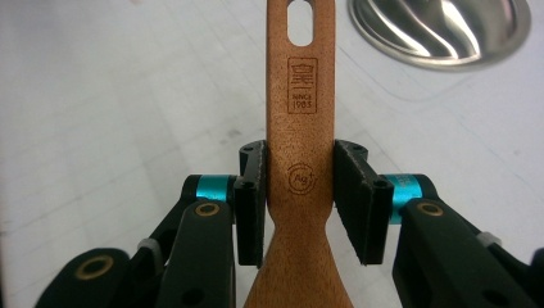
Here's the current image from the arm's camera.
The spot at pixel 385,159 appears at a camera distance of 18 centimeters.
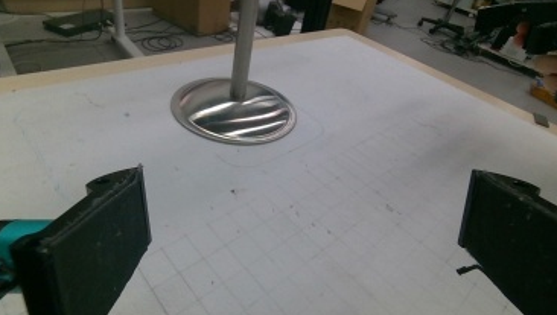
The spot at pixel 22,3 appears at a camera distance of 195 centimeters.
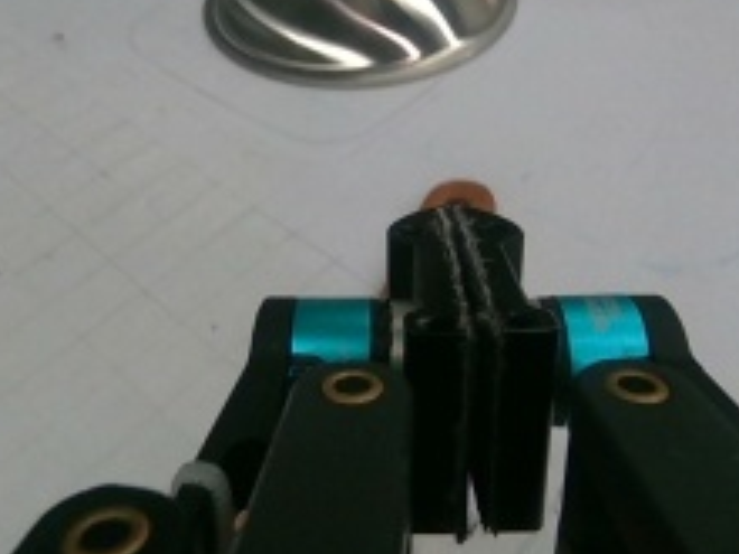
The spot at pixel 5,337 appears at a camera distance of 23 centimeters.
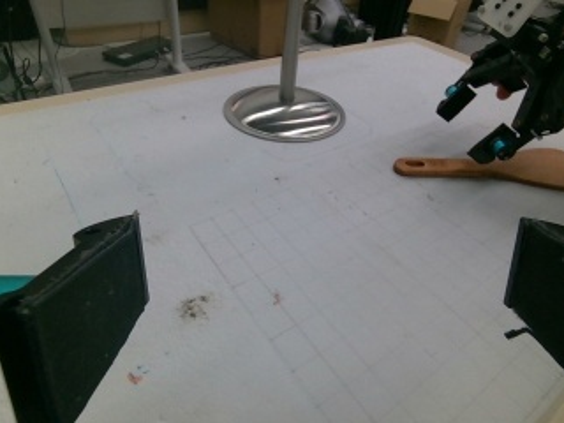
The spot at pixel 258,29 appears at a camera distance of 218 centimeters.
